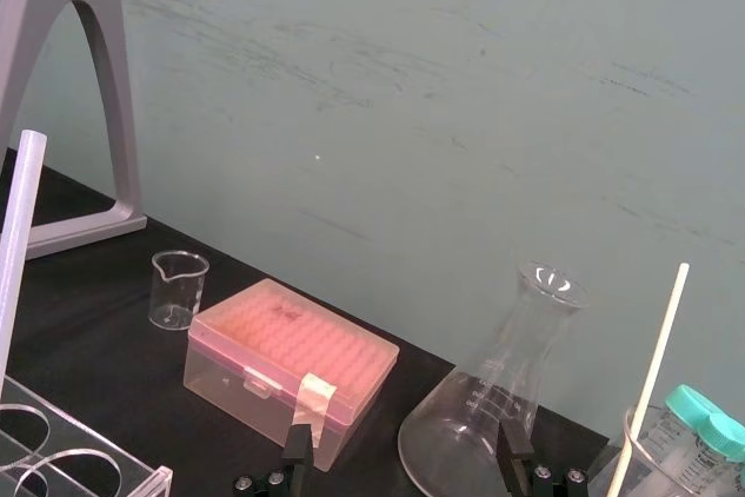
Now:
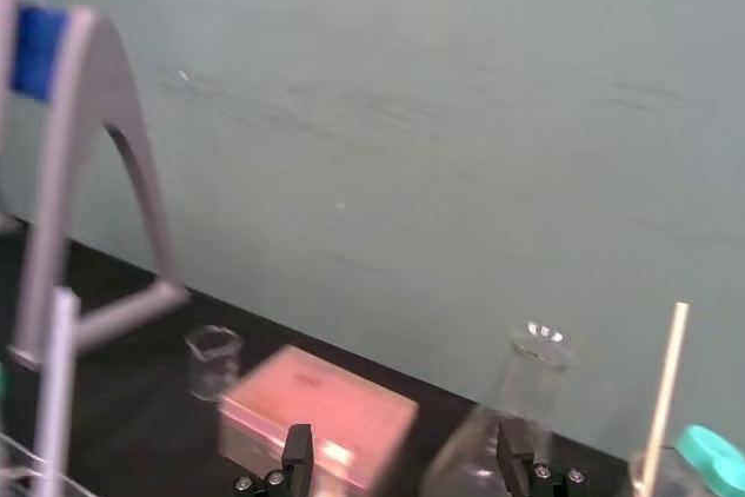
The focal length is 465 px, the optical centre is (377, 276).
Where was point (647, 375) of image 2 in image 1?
[604, 358]
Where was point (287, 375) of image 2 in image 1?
[264, 305]
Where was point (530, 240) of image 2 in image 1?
[508, 214]
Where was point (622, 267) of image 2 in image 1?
[594, 250]
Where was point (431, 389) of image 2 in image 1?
[405, 344]
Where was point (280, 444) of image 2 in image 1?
[256, 375]
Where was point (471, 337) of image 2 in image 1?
[436, 307]
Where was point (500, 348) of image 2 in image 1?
[464, 321]
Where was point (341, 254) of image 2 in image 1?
[312, 210]
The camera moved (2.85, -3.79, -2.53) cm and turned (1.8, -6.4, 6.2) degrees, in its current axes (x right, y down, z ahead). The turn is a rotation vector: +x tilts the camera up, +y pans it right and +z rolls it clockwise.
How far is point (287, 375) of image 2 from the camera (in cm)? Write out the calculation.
Match in image 1: (264, 305)
Lens distortion: small
Corrected for the turn = (264, 305) rotated by (-1.8, 6.4, -6.2) degrees = (322, 328)
Shift in y = 328 − 375 = -47 px
Pixels from centre = 328 − 276 = 52 px
Depth = (focal length × move down − pixels from centre × move ahead) ÷ shift = (465 × (-3.79) − 52 × (-2.53)) ÷ (-47) = (-1762.35 − (-131.56)) ÷ (-47) = -1630.79 ÷ (-47) = 34.7 cm
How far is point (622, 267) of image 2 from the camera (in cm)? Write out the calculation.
Match in image 1: (594, 250)
Lens distortion: small
Corrected for the turn = (594, 250) rotated by (-1.8, 6.4, -6.2) degrees = (657, 236)
Shift in x = 657 − 622 = 35 px
Pixels from centre = 657 − 377 = 280 px
Depth = (focal length × move right − pixels from centre × move ahead) ÷ shift = (465 × 2.85 − 280 × (-2.53)) ÷ 35 = (1325.25 − (-708.4)) ÷ 35 = 2033.65 ÷ 35 = 58.1 cm
